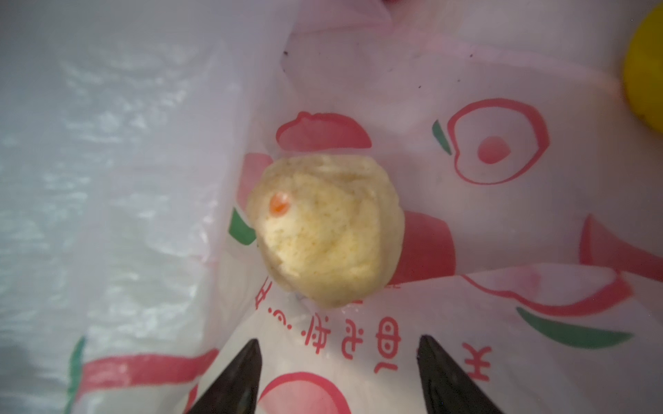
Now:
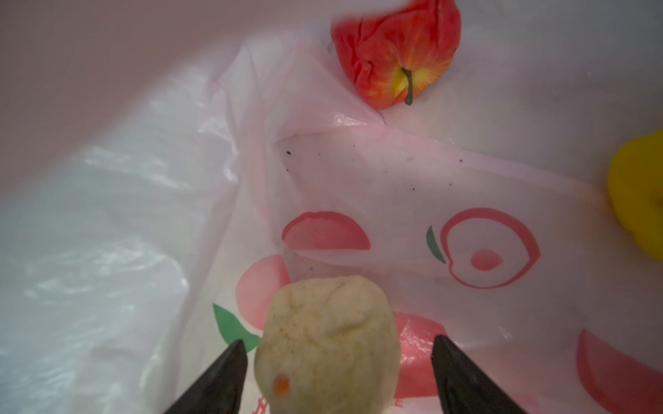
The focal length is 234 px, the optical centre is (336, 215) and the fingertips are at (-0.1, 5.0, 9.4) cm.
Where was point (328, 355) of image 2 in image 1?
[331, 184]
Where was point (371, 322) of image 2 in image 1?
[376, 178]
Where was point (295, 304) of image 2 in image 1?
[292, 163]
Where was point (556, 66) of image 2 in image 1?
out of view
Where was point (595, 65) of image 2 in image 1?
out of view
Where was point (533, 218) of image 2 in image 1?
[545, 106]
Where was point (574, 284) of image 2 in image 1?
[582, 171]
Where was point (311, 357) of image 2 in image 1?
[313, 183]
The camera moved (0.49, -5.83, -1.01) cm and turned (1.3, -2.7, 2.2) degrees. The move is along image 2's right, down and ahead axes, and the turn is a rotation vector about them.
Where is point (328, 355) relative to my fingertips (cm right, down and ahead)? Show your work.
In image 1: (331, 184)
Lens distortion: small
With the camera's turn undone = (331, 184) rotated by (-1.3, 2.7, -2.2) degrees = (341, 189)
Parallax in y = 189 - 355 = -166 px
Pixels from centre = 189 - 215 = -26 px
Depth = (focal length * move down - pixels from centre * move ahead) / parallax = (234 * (-5.83) - (-26) * (-1.01)) / (-166) = (-1364.22 - 26.26) / (-166) = -1390.48 / (-166) = 8.4 cm
Right of the camera ≈ -0.3 cm
Down from the camera ≈ 4.7 cm
Offset = (right, down, depth) - fingertips = (-0.3, 4.7, 8.4) - (-0.1, 5.0, 9.4) = (-0.2, -0.3, -1.0) cm
Between the fingers? yes
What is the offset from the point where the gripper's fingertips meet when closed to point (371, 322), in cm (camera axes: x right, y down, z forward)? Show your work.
In image 1: (376, 178)
Lens distortion: small
With the camera's turn undone = (376, 178) rotated by (-1.3, 2.7, -2.2) degrees = (386, 181)
Parallax in y = 181 - 322 = -141 px
Pixels from centre = 181 - 215 = -34 px
Depth = (focal length * move down - pixels from centre * move ahead) / parallax = (234 * (-5.83) - (-34) * (-1.01)) / (-141) = (-1364.22 - 34.34) / (-141) = -1398.56 / (-141) = 9.9 cm
Right of the camera ≈ 1.4 cm
Down from the camera ≈ 4.2 cm
Offset = (right, down, depth) - fingertips = (1.4, 4.2, 9.9) - (-0.1, 5.0, 9.4) = (1.5, -0.8, 0.5) cm
Between the fingers? maybe
